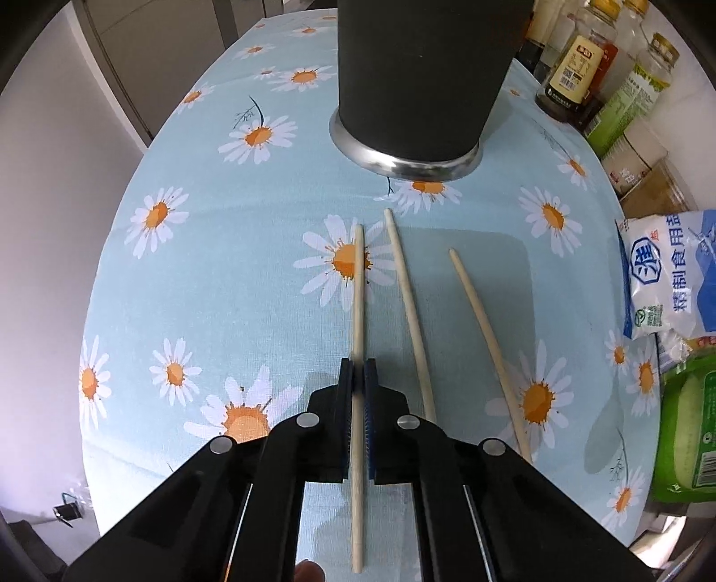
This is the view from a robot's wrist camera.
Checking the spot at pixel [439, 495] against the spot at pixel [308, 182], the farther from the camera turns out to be the spot at pixel [308, 182].
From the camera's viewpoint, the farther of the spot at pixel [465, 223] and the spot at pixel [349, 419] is the spot at pixel [465, 223].
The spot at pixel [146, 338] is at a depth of 13.0cm.
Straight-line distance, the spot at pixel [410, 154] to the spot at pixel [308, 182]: 6.7cm.
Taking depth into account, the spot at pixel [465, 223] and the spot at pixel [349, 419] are 13.2cm apart.
